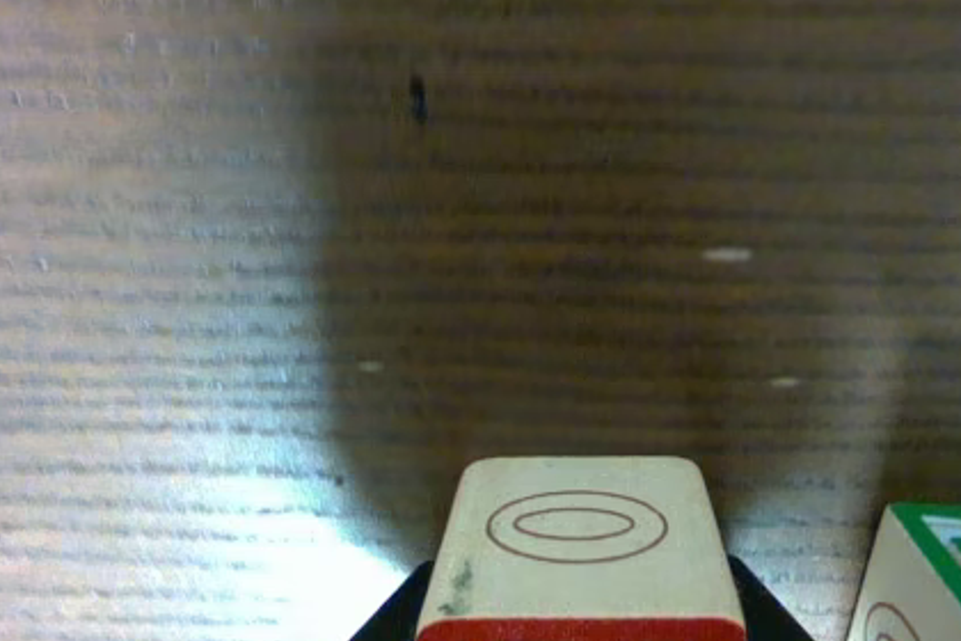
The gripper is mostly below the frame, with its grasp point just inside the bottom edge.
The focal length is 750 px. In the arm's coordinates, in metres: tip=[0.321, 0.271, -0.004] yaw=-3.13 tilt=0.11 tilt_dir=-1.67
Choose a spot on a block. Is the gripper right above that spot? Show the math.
Block: pixel (582, 632)
Spot straight below the gripper: (565, 592)
Error right in the image: about 0.001 m
Error up in the image: about 0.016 m (as if seen from straight overhead; perspective puts the point's pixel below the landing spot)
Image right, in the arm's axes = (cos(yaw), sin(yaw)) = (cos(-3.13), sin(-3.13)) = (-1.000, -0.012)
Image up, in the arm's axes = (-sin(yaw), cos(yaw)) = (0.012, -1.000)
Move = error right * image right + error up * image up = 0.001 * (-1.000, -0.012) + 0.016 * (0.012, -1.000) = (-0.001, -0.016) m
Target = tip + move = (0.321, 0.271) + (-0.001, -0.016) = (0.320, 0.255) m
Length of the move = sqrt((-0.001)^2 + (-0.016)^2) = 0.016 m
Lined up (within 0.02 m)? 0.016 < 0.02, so yes
